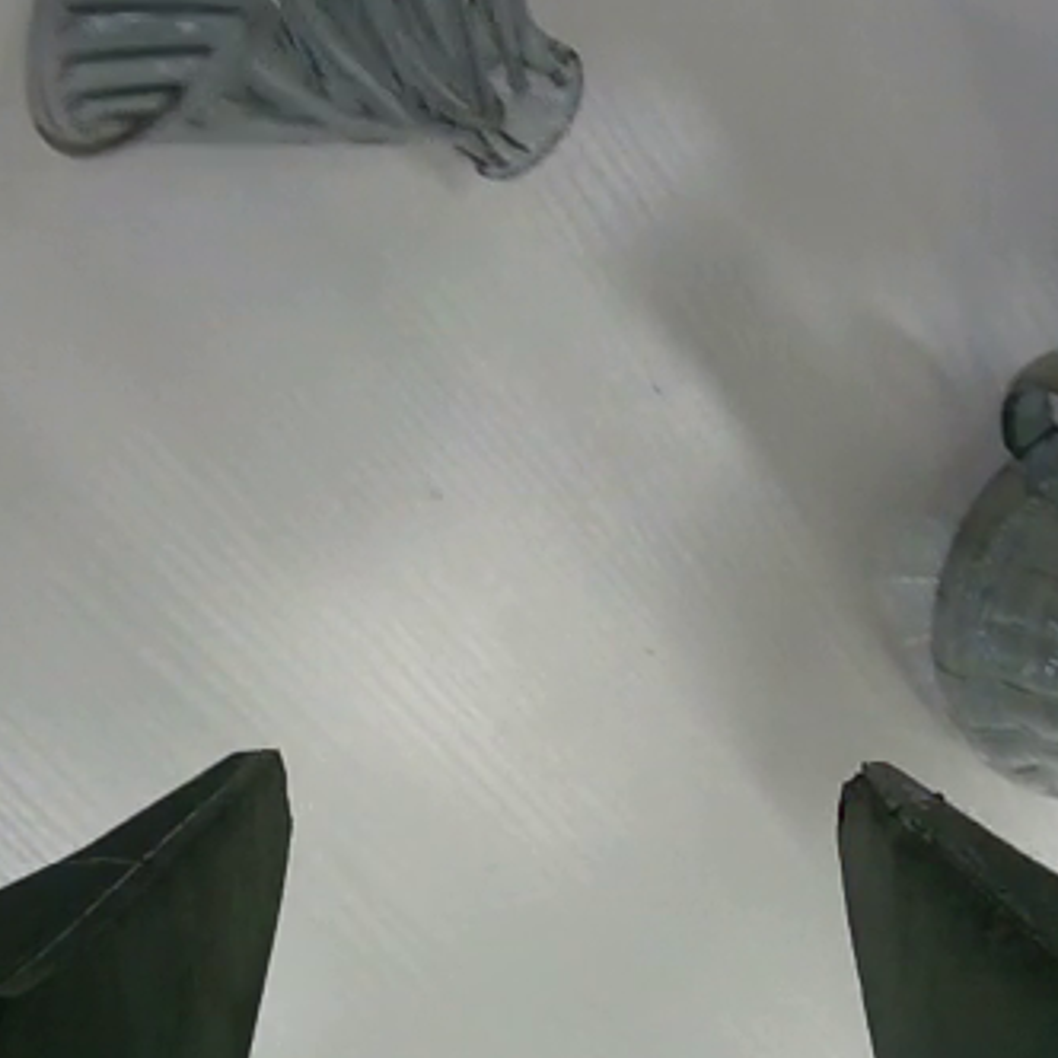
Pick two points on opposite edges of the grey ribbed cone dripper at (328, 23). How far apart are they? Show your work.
True span: about 10.3 cm
Opposite edges: (30, 23), (536, 23)
Apparent span = 536 - 30 = 506 px
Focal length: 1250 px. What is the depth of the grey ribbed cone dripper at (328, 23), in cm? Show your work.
Depth = focal length * true span / apparent span = 1250 * 10.3 / 506 = 25.4 cm
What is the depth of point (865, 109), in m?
0.300
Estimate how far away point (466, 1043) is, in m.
0.339
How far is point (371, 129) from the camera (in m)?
0.268
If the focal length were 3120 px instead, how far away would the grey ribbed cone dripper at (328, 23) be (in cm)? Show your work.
Depth = focal length * true span / apparent span = 3120 * 10.3 / 506 = 63.5 cm
